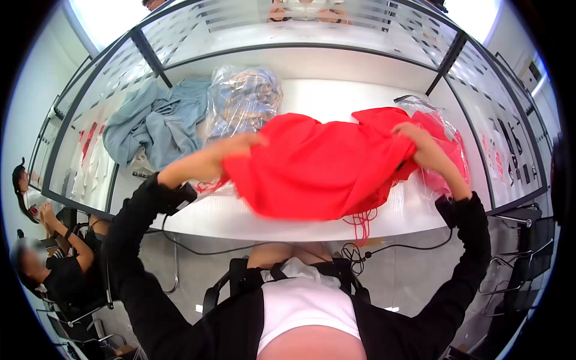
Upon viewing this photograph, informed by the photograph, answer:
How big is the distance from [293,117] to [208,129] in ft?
0.738

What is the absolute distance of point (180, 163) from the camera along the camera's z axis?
25.0 cm

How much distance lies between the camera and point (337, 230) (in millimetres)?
407

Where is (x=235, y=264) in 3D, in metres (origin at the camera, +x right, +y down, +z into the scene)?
(-0.176, 0.319, 0.616)

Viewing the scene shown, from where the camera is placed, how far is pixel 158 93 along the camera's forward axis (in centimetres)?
41.1

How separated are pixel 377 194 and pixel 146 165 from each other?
0.588 meters

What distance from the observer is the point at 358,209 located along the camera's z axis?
1.284ft

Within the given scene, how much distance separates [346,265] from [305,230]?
0.324 metres

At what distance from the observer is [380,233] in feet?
1.308

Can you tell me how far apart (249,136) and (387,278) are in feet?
4.073

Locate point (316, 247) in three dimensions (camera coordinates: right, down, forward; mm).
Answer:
(113, 232, 587)

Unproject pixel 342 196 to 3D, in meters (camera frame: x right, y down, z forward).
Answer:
(0.102, 0.032, 0.311)

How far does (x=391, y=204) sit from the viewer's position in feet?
1.380

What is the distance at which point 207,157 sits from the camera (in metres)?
0.253

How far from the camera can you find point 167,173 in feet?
0.790

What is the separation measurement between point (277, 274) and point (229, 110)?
17.69 inches

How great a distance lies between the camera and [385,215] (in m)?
0.412
